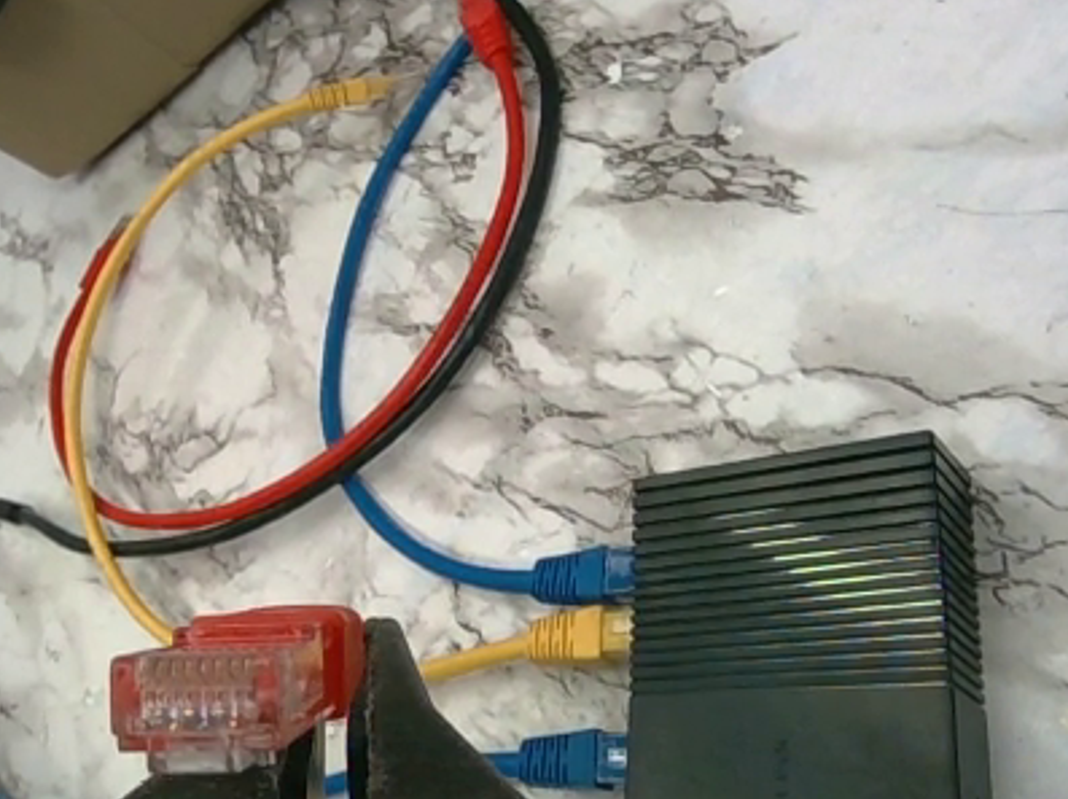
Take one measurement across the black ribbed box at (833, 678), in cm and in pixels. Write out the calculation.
Real size ~ 6.7 cm
Edge pixels: (634, 688), (981, 671)
Size in the image = sqrt((981 - 634)**2 + (688 - 671)**2) = 347 px
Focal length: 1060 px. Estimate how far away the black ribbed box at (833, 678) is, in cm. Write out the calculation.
Depth = focal length * real size / size in the image = 1060 * 6.7 / 347 = 20.5 cm
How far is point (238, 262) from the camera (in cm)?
43.5
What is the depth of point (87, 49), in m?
0.48
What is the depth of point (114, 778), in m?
0.38
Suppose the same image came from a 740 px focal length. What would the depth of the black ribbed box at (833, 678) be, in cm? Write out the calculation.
Depth = focal length * real size / size in the image = 740 * 6.7 / 347 = 14.3 cm
